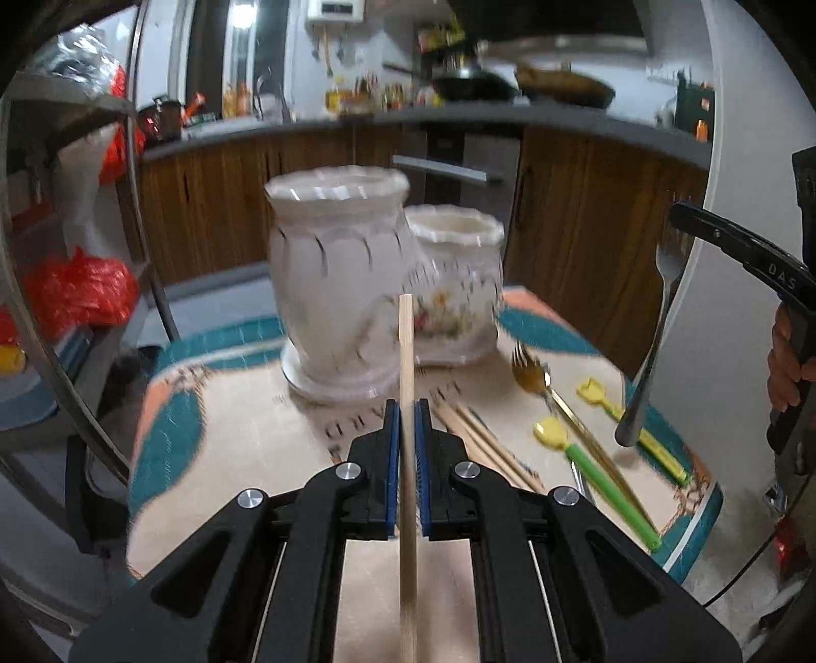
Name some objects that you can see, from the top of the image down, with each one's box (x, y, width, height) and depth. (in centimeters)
1. black frying pan: [382, 63, 137, 38], 84.0 cm
2. white ceramic jar: [265, 166, 155, 236], 15.4 cm
3. white ceramic jar: [405, 205, 99, 160], 20.6 cm
4. gold fork: [512, 342, 146, 189], 25.0 cm
5. yellow plastic spoon: [577, 377, 114, 110], 24.0 cm
6. yellow plastic spoon: [533, 416, 129, 135], 20.3 cm

